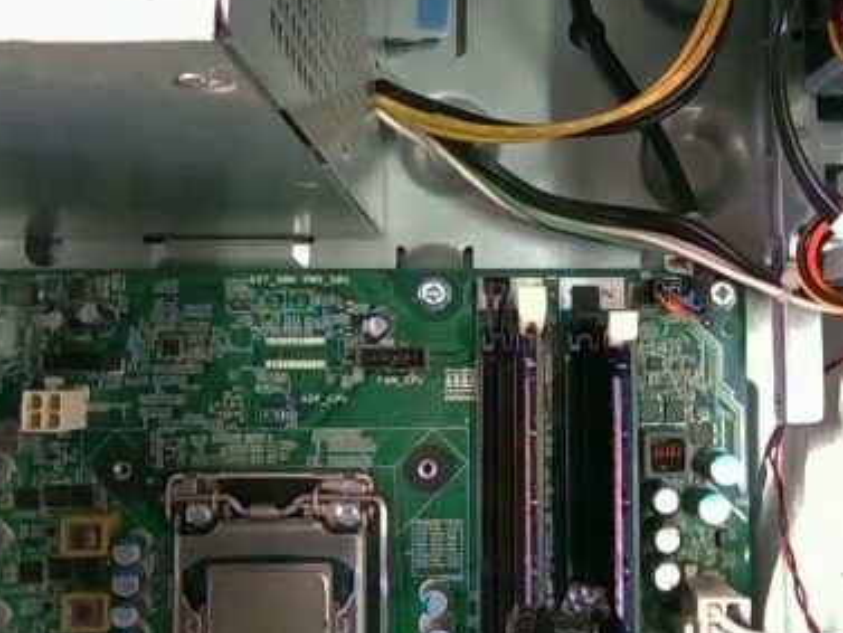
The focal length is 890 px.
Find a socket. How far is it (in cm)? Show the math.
Location: (271, 625)
Endpoints: (172, 612), (387, 608)
Span in pixels = √((387 − 172)² + (612 − 608)²) = 215 px
True span ≈ 5.1 cm
Depth = focal length × true span ÷ span in pixels = 890 × 5.1 ÷ 215 = 21.1 cm
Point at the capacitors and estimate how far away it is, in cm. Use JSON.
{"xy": [716, 508], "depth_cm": 21.4}
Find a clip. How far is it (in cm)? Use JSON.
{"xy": [618, 325], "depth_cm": 20.3}
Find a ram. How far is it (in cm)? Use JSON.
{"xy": [620, 466], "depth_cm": 20.4}
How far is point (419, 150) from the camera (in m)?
0.235
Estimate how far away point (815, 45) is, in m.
0.226
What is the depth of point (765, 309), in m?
0.233
